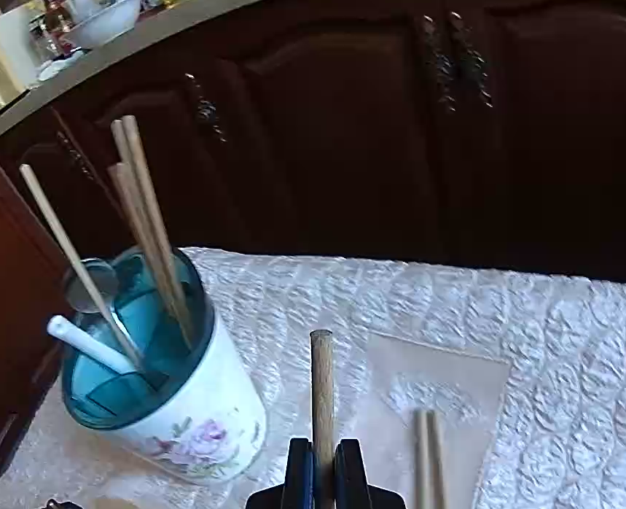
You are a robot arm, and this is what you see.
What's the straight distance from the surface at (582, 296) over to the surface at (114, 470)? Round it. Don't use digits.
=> thirty-nine centimetres
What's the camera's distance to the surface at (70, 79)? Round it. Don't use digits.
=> seventy-six centimetres
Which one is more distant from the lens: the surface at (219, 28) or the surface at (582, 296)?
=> the surface at (219, 28)
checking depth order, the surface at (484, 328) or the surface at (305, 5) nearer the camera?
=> the surface at (484, 328)
